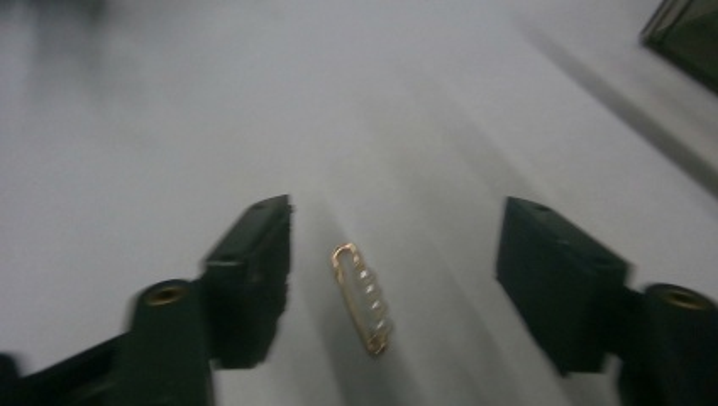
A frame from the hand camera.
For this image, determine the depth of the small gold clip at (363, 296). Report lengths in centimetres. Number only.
12.5
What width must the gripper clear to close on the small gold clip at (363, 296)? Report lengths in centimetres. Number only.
1.3
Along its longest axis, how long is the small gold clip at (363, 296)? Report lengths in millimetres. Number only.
39
